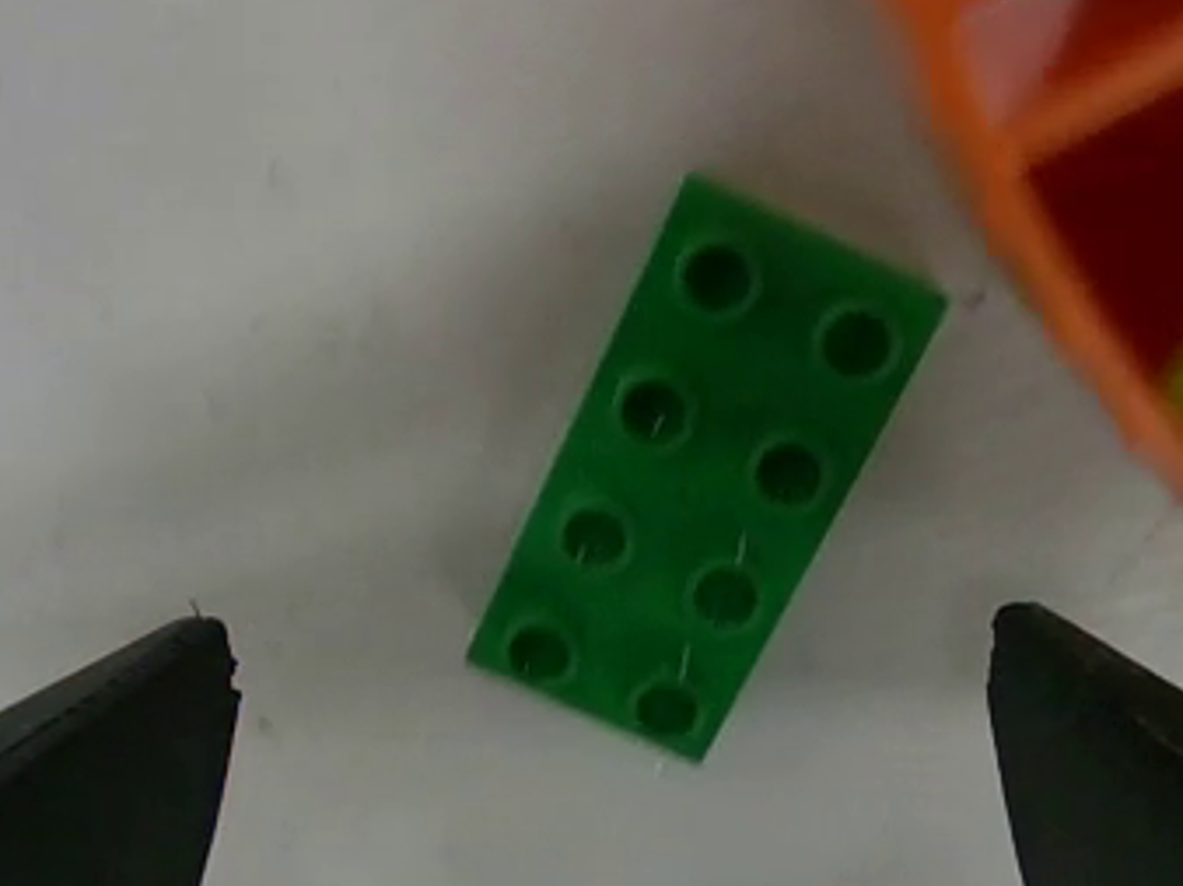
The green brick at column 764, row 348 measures 31 millimeters across.
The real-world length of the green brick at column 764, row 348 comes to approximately 62 millimeters.
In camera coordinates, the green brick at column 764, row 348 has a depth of 151 millimeters.
